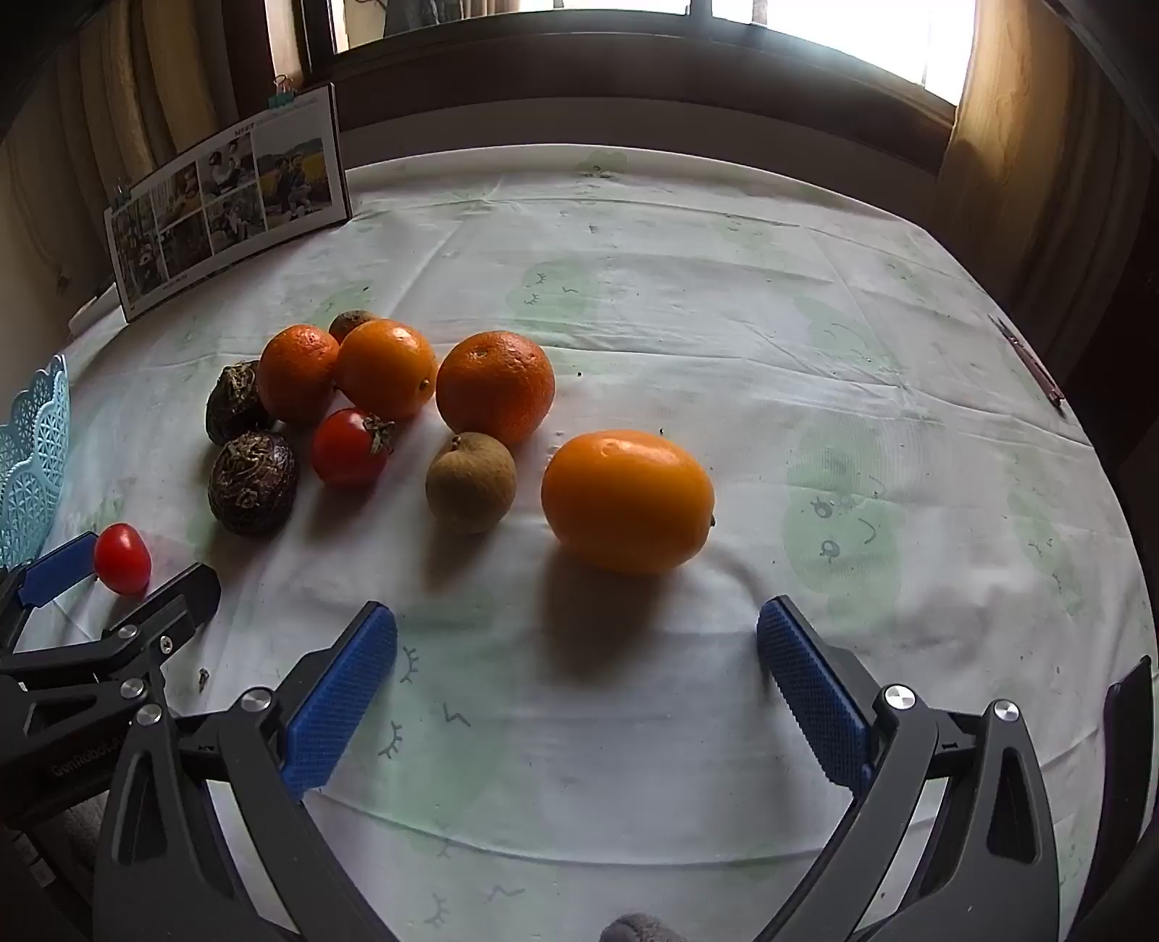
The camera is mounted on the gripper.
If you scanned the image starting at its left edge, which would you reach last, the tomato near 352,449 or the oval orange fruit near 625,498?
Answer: the oval orange fruit
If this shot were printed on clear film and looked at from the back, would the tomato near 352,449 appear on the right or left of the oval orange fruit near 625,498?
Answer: right
